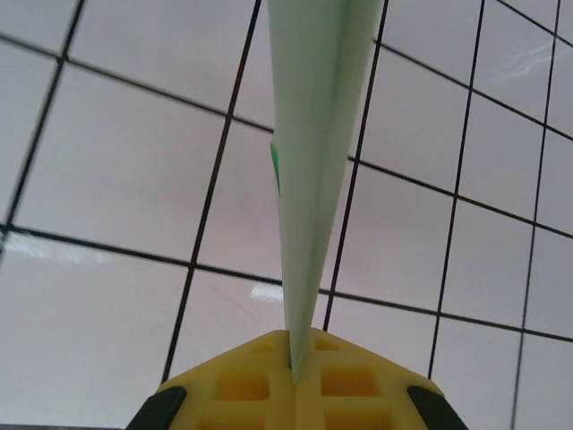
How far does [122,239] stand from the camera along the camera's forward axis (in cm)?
20.7

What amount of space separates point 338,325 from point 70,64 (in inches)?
9.39

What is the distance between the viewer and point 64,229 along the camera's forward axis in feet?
0.646

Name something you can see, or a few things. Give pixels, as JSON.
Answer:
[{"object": "paper", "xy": [313, 134]}]

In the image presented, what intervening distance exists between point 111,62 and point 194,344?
0.586ft

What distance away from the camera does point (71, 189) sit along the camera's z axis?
7.85 inches

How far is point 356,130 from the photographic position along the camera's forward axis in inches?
10.65

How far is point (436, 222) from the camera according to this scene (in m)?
0.292

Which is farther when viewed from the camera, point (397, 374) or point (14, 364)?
point (14, 364)

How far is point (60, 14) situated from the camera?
0.665 ft

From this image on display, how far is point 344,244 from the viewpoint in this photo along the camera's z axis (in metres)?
0.260

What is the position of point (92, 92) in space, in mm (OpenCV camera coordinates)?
(-114, -74, 206)

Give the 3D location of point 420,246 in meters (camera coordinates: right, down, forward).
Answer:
(0.108, 0.023, 0.284)

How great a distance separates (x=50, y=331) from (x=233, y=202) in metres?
0.126

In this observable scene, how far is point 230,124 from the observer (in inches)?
9.24

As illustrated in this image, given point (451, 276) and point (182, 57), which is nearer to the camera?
point (182, 57)

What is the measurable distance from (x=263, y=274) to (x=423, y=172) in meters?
0.157

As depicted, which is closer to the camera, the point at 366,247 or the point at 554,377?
the point at 366,247
